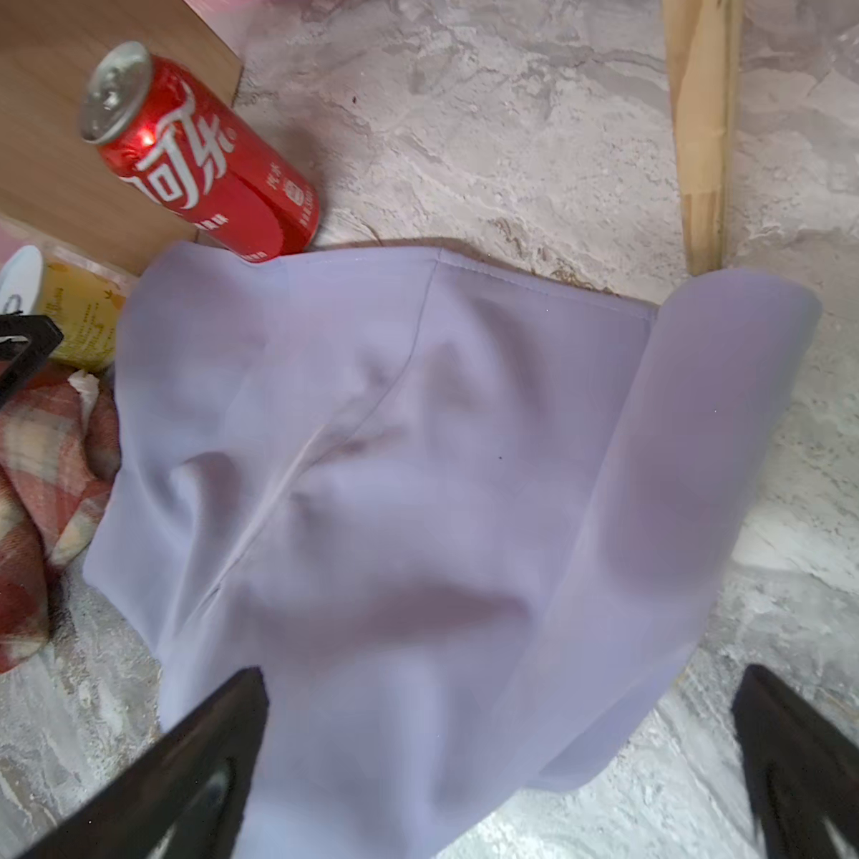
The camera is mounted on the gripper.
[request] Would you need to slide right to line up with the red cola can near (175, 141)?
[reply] no
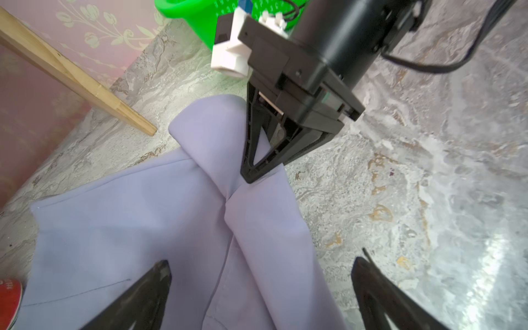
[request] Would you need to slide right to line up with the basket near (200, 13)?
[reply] no
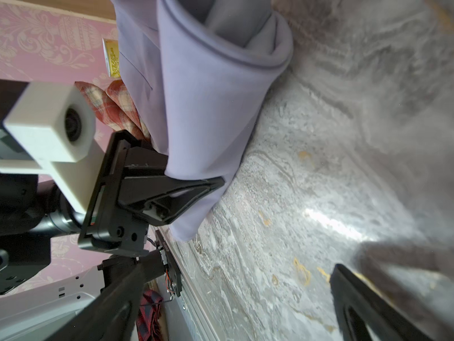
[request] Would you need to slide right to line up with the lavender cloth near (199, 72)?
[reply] no
